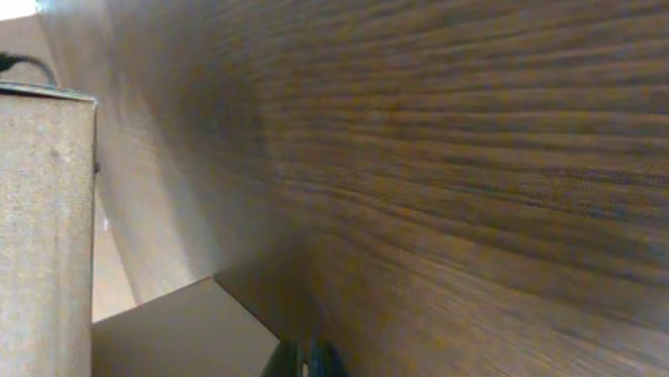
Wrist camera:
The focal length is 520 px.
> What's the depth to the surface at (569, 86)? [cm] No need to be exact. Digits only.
8
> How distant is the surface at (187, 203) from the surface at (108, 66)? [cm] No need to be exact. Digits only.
17
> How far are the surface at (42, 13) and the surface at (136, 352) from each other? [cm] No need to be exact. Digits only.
74
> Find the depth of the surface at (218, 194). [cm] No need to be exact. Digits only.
26
